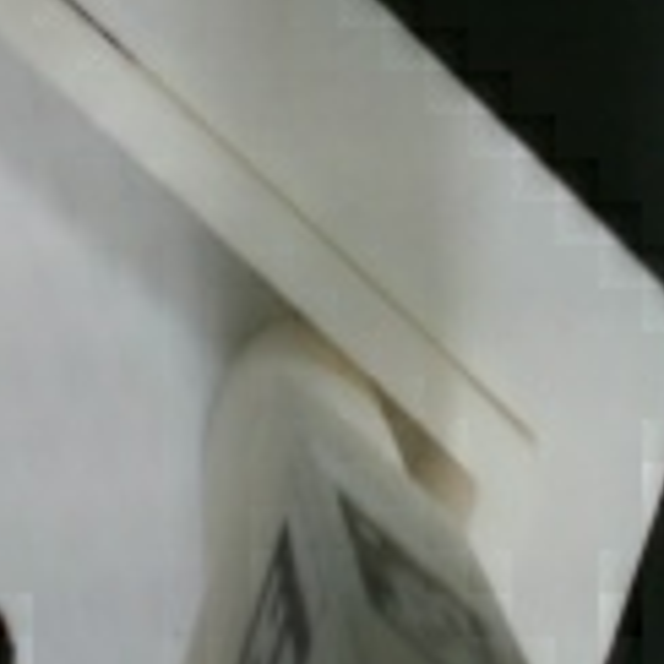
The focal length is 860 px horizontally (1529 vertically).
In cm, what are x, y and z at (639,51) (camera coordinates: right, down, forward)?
(5.5, -2.8, 15.6)

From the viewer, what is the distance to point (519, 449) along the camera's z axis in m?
0.13

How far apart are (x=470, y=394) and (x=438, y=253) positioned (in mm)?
13

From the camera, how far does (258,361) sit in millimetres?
141

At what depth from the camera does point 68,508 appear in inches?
5.90

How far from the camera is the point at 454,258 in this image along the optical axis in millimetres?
127

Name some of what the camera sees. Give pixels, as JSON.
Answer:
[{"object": "leg", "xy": [383, 661]}]

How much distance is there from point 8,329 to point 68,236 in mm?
13

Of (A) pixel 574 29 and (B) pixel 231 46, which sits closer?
(B) pixel 231 46

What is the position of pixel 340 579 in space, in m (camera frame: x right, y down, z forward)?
(0.001, 0.011, 0.070)

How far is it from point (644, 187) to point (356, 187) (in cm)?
6.5

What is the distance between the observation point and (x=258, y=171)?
0.12 m

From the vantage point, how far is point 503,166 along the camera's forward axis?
12.6 cm

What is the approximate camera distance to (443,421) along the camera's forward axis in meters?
0.13

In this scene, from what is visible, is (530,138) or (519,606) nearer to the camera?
(519,606)

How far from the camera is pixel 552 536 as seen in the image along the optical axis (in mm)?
134

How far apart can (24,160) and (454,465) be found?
76 millimetres
